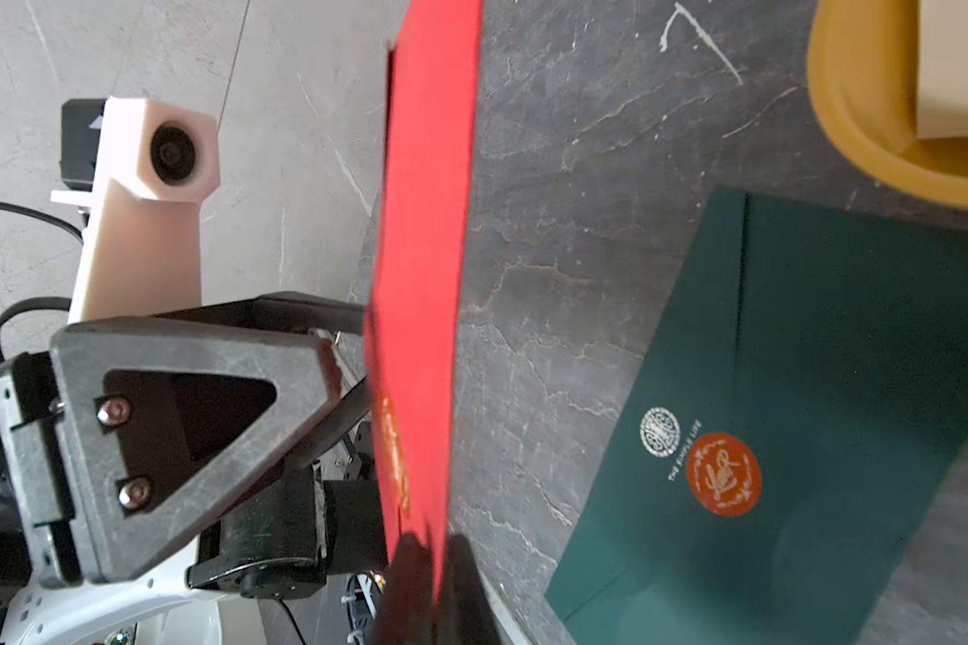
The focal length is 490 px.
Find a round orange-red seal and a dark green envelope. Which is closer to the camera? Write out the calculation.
Round orange-red seal: at (724, 467), depth ≈ 20.7 cm
Dark green envelope: at (841, 330), depth ≈ 18.2 cm
Depths: 18.2 < 20.7
Closer: dark green envelope
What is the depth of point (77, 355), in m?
0.123
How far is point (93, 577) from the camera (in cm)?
12.7
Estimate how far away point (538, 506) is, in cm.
28.8
